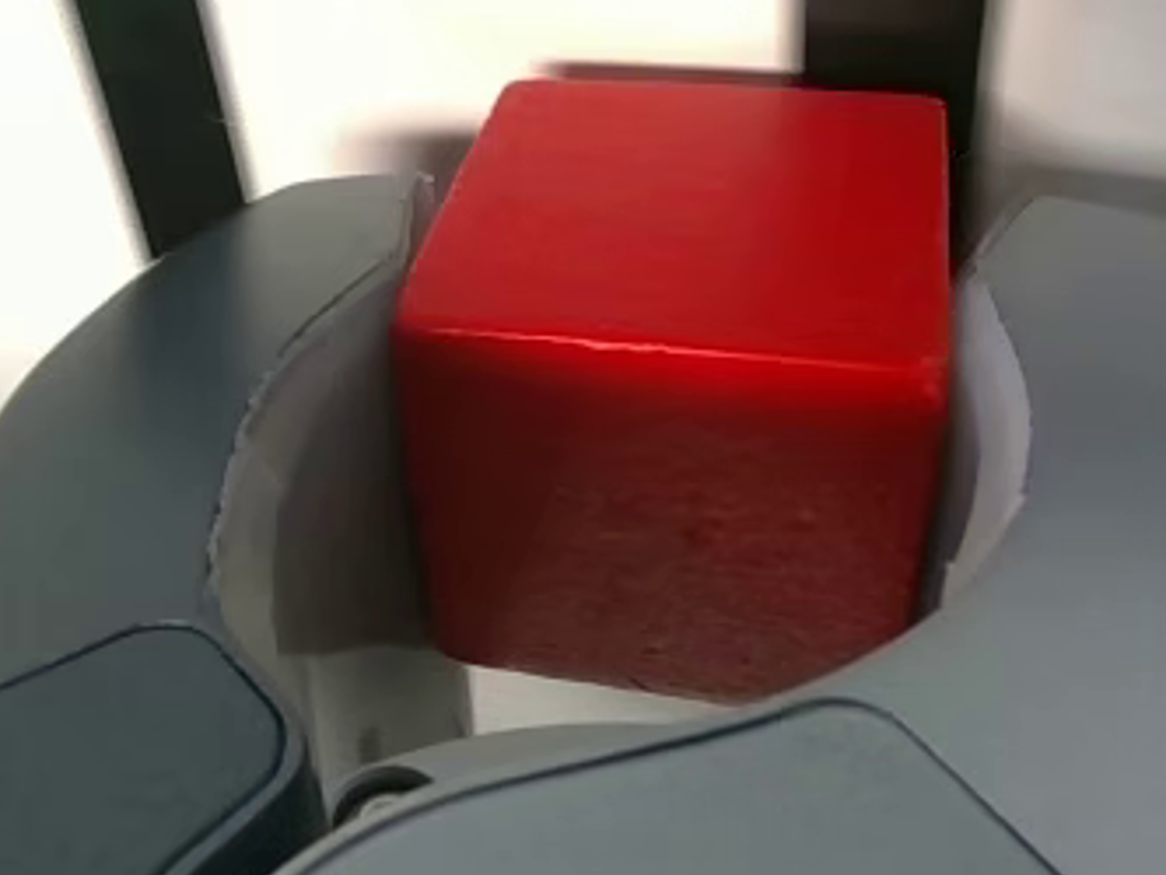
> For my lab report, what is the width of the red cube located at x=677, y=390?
3.9 centimetres
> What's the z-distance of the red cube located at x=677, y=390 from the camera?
9.8 centimetres
